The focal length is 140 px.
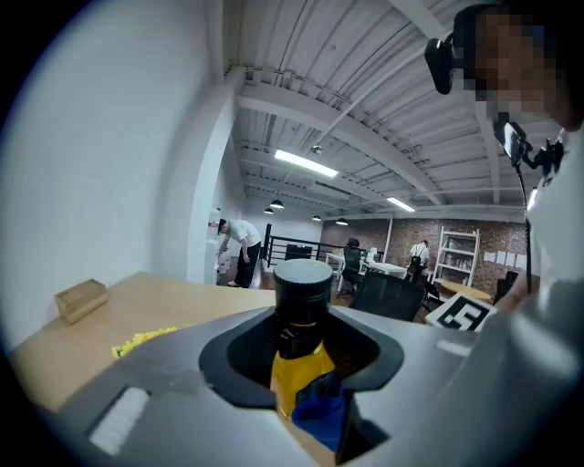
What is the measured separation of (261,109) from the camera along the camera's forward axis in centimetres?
135.6

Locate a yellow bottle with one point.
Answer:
[297,370]

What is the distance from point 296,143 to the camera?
8.305 feet

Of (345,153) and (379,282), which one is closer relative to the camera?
(379,282)

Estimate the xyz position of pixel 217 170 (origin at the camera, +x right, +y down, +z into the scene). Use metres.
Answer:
(-0.889, -0.759, 1.389)

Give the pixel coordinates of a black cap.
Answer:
(302, 290)

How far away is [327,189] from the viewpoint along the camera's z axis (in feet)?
12.835

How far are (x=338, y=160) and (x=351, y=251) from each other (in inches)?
81.27

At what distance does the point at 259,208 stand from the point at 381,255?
4.740m

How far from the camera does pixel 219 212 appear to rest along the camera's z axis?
6.093 ft

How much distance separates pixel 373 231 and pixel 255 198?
4626 millimetres

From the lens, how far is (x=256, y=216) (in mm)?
4579

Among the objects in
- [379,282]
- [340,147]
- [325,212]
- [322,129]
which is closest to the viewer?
[379,282]

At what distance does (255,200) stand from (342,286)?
12.470 ft

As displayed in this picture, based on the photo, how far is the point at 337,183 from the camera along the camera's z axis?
3.719 m

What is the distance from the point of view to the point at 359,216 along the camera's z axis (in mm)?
5285

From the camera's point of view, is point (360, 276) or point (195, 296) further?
point (360, 276)

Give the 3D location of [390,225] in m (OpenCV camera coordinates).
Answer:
(3.504, -0.356, 4.463)

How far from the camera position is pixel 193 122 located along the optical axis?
0.878 meters
